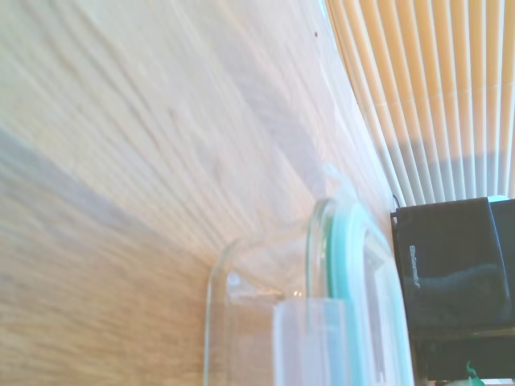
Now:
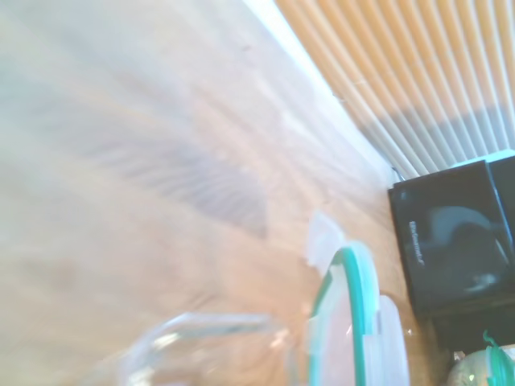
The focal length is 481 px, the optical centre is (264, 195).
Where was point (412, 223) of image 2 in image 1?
[412, 247]
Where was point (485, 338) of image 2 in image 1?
[468, 369]
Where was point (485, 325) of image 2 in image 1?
[471, 354]
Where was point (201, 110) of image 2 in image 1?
[291, 71]
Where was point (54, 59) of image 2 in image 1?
out of view
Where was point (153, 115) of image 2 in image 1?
[265, 57]
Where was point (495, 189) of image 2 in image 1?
[495, 225]
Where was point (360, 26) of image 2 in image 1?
[399, 49]
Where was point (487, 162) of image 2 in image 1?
[488, 201]
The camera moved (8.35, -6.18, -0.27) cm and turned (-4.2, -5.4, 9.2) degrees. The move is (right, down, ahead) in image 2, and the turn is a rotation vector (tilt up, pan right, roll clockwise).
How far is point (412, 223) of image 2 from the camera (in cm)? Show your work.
Match in image 1: (412, 247)
Lens distortion: small
Corrected for the turn = (412, 247) rotated by (4.2, 5.4, -9.2) degrees = (466, 184)
Disparity in x = 466 − 412 = 54 px
Pixels from centre = 466 − 264 = 202 px
Depth = (focal length × move right − pixels from centre × move ahead) / disparity = (481 × 8.35 − 202 × (-0.27)) / 54 = (4016.35 − (-54.54)) / 54 = 4070.89 / 54 = 75.4 cm
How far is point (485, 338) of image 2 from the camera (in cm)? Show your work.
Match in image 1: (468, 369)
Lens distortion: small
Corrected for the turn = (468, 369) rotated by (4.2, 5.4, -9.2) degrees = (542, 298)
Disparity in x = 542 − 485 = 57 px
Pixels from centre = 542 − 264 = 278 px
Depth = (focal length × move right − pixels from centre × move ahead) / disparity = (481 × 8.35 − 278 × (-0.27)) / 57 = (4016.35 − (-75.06)) / 57 = 4091.41 / 57 = 71.8 cm
